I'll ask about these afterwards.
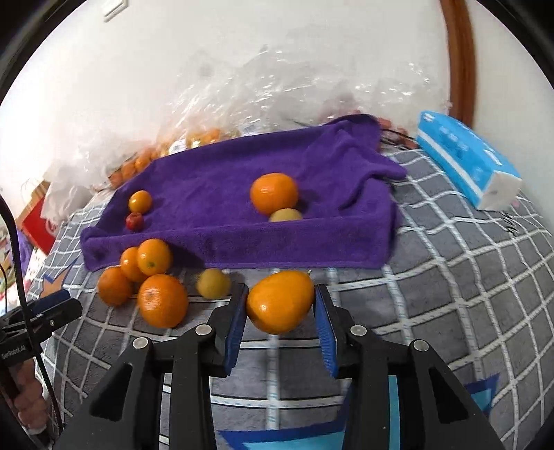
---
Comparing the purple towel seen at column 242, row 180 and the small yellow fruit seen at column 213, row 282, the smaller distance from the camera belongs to the small yellow fruit.
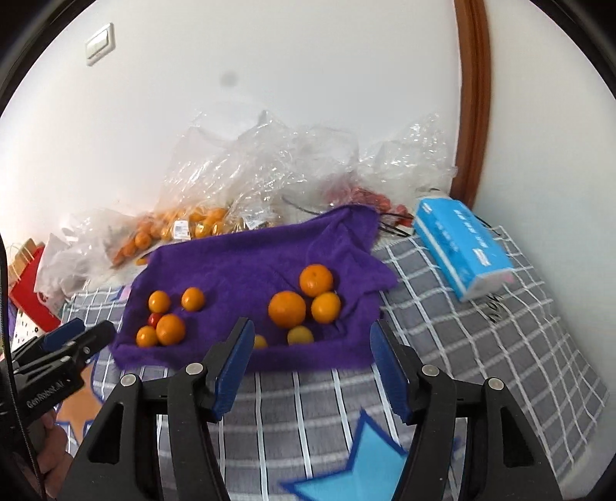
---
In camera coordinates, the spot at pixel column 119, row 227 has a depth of 360 millimeters.
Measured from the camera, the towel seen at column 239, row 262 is 360 millimeters away.
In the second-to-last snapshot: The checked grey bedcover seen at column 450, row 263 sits 125 millimeters from the camera.
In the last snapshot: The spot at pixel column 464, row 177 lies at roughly 471 millimeters from the camera.
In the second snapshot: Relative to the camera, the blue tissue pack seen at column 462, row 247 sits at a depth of 253 millimeters.
